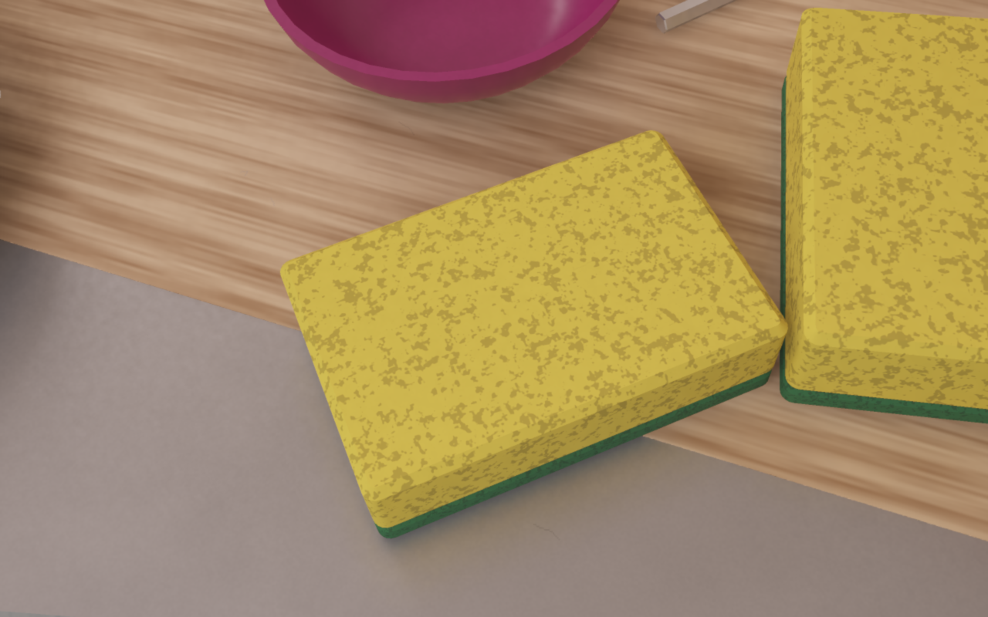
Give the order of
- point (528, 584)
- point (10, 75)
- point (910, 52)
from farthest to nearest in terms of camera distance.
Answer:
point (10, 75), point (910, 52), point (528, 584)

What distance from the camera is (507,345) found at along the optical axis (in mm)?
221

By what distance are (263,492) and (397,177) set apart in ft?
0.301

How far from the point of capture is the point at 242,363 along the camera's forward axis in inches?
9.91

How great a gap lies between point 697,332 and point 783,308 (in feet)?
0.120

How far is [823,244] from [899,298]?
0.064 ft

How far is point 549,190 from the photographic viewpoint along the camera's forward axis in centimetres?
24.1

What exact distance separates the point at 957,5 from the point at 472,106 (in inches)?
5.65

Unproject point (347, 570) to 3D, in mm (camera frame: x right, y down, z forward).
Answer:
(-31, 56, 224)

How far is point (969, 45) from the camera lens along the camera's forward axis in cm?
25.3

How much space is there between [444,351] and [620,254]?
4.5 centimetres

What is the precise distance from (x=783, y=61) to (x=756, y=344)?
0.109 meters

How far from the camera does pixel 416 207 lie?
0.896 ft

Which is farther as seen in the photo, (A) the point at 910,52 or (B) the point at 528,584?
(A) the point at 910,52

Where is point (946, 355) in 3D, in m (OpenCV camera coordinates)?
(0.092, 0.009, 0.212)

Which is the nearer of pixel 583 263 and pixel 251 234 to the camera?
pixel 583 263

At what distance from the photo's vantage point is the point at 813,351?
0.217 m

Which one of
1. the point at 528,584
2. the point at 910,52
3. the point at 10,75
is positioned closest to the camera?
the point at 528,584

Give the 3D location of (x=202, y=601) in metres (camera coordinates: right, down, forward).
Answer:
(-0.062, 0.062, 0.222)

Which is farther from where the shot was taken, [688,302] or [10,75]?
[10,75]

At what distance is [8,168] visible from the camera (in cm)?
28.6

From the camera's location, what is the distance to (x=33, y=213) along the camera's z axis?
278 mm

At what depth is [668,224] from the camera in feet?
0.771
